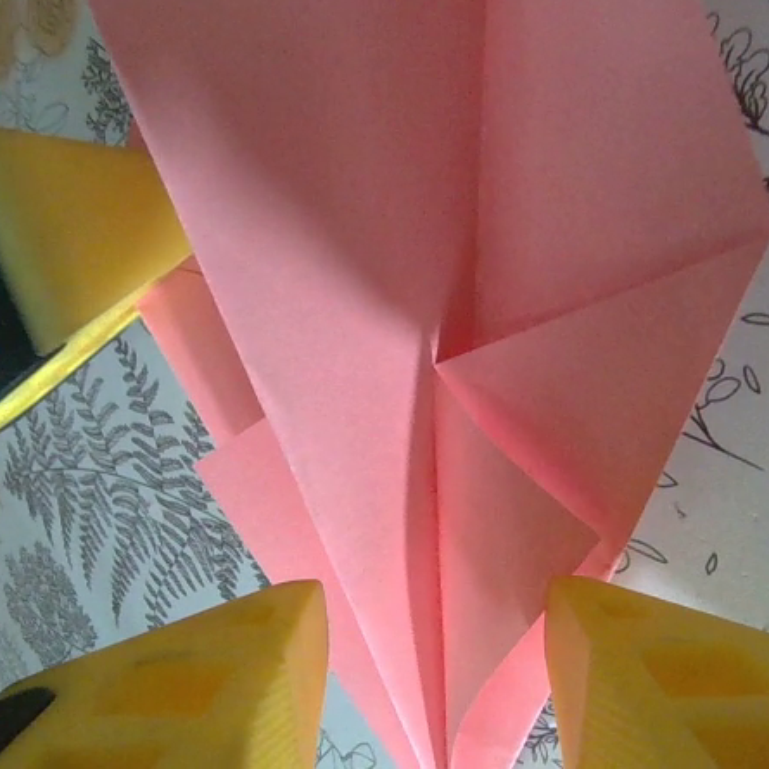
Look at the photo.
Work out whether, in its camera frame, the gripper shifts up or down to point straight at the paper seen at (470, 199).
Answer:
In the camera picture, the jaws need to travel toward the paper seen at (470, 199) by going up.
